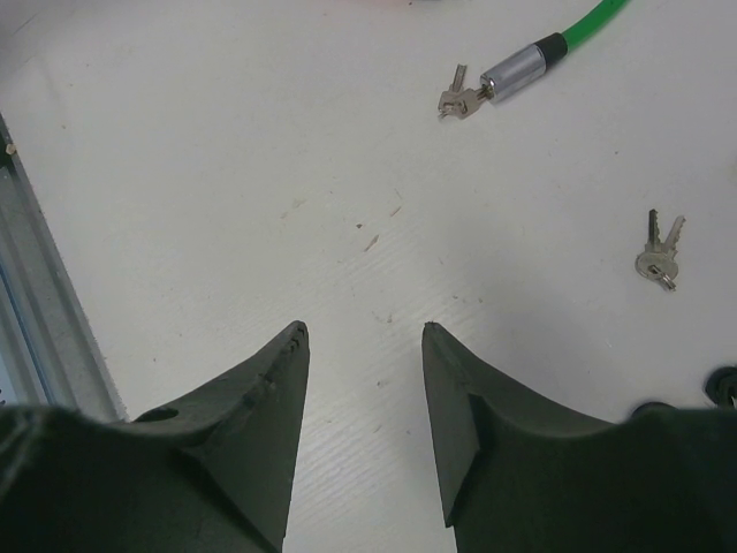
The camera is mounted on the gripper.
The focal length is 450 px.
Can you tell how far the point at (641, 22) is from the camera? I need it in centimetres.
30.3
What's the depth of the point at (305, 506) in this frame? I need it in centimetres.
30.2
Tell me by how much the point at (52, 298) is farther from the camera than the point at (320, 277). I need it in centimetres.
5.9
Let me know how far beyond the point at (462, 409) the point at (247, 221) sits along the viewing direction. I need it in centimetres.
26.2
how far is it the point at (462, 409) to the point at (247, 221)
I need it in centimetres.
29.4
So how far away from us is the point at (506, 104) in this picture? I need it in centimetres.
31.6
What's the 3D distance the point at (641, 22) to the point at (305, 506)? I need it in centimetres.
40.1
